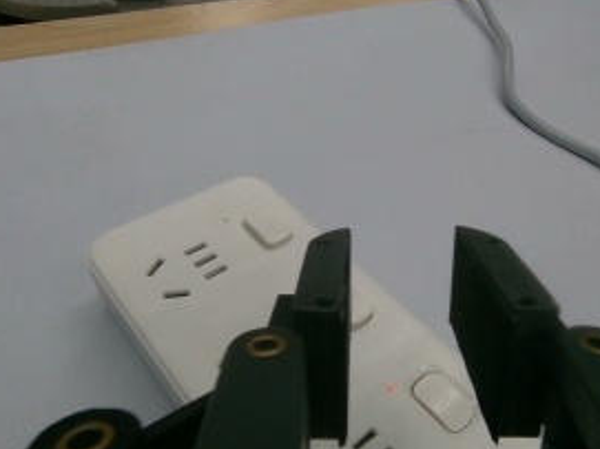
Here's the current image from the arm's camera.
Q1. What length does the switch button have (centimetres)? Tell me briefly.
A1. Approximately 1.8 cm.

Q2. What distance is the switch button from the camera at (centimetres)? Answer in a sentence.
A2. It's 13.6 cm away.

Q3. Checking: how far is the strip from my camera right now (centimetres)? Tell me briefly.
A3. Approximately 15.9 cm.

